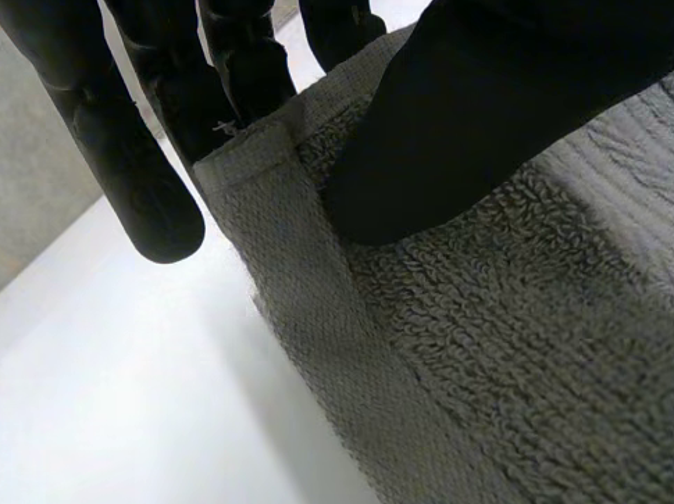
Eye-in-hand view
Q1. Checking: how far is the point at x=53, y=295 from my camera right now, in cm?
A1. Estimated at 43.5 centimetres.

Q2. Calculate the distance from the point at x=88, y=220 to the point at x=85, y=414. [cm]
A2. About 28.3 centimetres.

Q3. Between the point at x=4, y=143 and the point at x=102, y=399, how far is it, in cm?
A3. I'd say 33.1 centimetres.

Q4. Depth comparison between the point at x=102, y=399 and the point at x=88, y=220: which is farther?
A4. The point at x=88, y=220 is the farther one.

